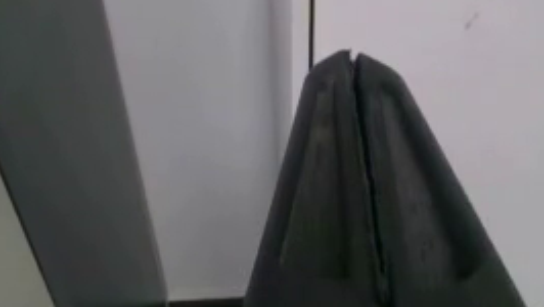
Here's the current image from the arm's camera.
Prompt: Is the spot at pixel (502, 39) at less than 20 centimetres from the camera? Reply YES or NO.
Response: NO

Prompt: i need the depth for the spot at pixel (138, 244)
A rough figure will do. Don't use digits.
Response: eighty centimetres

Prompt: how far away is the spot at pixel (29, 109) from the camera in this shot
A rough figure will do. Don't use digits.
Response: forty-five centimetres

Prompt: Which object has the greater depth, the spot at pixel (119, 295) or the spot at pixel (487, 134)?
Response: the spot at pixel (119, 295)

